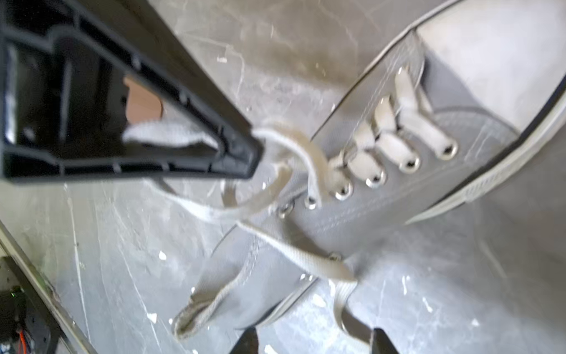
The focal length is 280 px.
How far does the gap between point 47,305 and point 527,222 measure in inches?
20.12

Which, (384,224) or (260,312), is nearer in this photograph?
(384,224)

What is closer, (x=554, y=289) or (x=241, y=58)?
(x=554, y=289)

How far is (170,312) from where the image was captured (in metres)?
0.268

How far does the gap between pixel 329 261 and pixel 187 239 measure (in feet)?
0.546

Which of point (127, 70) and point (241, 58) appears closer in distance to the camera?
point (127, 70)

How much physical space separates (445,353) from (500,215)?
0.077 metres

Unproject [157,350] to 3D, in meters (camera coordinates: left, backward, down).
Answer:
(0.115, -0.272, 0.151)

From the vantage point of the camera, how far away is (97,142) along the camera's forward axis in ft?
0.367

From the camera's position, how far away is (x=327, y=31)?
0.211 meters

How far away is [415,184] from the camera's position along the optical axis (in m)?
0.125

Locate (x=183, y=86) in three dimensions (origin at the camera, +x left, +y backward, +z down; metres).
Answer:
(0.031, -0.094, -0.027)

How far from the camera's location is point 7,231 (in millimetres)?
495

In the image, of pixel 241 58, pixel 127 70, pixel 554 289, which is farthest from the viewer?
pixel 241 58

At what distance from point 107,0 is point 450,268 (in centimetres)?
18.5

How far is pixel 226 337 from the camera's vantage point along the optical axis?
0.230 m

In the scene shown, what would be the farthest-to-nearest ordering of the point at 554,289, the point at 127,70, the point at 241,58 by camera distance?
the point at 241,58 > the point at 554,289 > the point at 127,70

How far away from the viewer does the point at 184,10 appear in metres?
0.308

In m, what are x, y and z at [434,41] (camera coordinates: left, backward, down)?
(-0.074, -0.131, -0.061)

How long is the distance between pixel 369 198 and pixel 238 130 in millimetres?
68

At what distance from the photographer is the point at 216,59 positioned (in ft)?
0.895

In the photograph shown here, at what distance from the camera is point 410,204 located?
0.129 m

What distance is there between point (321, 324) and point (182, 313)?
0.088 m
